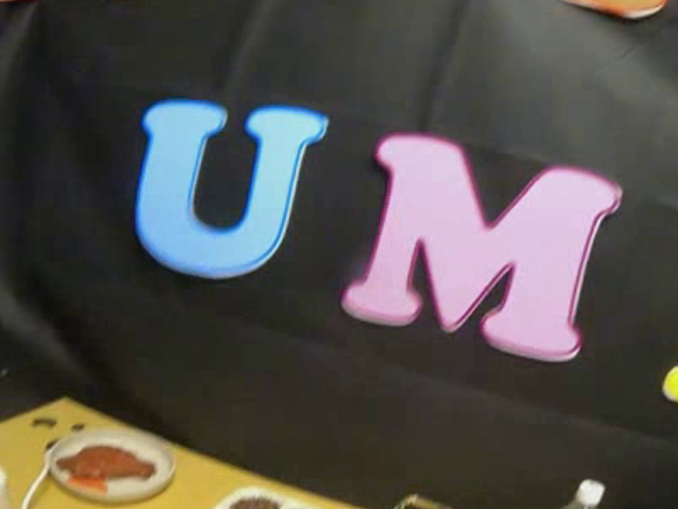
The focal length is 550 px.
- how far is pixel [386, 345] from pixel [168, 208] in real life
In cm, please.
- approx 44.8 centimeters
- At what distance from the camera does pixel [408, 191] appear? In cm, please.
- Estimated at 78.0 centimeters.
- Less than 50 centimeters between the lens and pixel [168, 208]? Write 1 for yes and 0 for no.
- 0
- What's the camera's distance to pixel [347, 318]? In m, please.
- Maybe 0.816 meters.
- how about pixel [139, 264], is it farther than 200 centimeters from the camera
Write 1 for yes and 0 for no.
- 0
